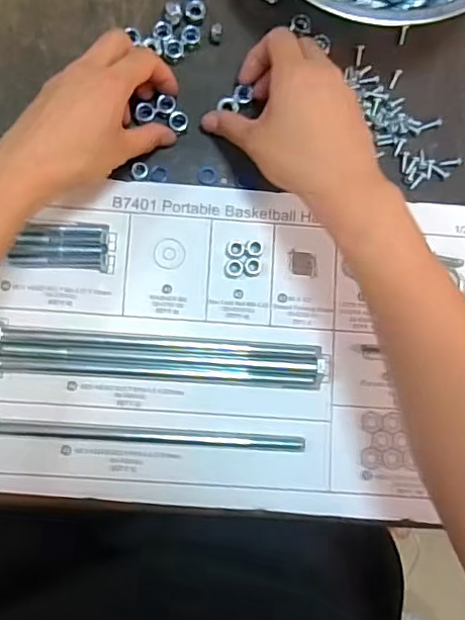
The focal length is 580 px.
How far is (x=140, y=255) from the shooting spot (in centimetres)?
41.9

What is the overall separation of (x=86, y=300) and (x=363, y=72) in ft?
0.90

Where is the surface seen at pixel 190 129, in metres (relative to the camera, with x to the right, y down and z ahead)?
(-0.032, -0.136, 0.429)

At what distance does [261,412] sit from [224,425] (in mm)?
28

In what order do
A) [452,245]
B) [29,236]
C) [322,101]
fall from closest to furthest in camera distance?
[322,101], [29,236], [452,245]

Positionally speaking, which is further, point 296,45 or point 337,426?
point 337,426

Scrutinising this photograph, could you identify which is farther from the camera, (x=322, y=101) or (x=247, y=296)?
(x=247, y=296)

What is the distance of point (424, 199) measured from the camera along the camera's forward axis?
0.46m

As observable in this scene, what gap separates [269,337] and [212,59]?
21.7cm

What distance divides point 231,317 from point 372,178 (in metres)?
0.14

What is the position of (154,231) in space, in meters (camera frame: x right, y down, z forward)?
(-0.059, -0.059, 0.422)

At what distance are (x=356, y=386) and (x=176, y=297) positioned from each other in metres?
0.14

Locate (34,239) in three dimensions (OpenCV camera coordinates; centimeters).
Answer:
(-14.2, -5.1, 40.4)

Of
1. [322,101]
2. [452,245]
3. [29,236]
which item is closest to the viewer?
[322,101]

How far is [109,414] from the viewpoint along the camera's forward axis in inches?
16.12

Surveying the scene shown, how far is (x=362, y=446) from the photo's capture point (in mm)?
430

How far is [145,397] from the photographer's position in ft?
1.36

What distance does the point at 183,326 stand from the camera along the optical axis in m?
0.42

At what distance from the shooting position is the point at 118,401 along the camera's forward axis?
41.1 cm

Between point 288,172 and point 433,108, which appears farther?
point 433,108

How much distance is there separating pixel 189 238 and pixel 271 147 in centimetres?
9.4

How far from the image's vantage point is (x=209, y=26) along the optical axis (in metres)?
0.43

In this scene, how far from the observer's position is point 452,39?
462 millimetres
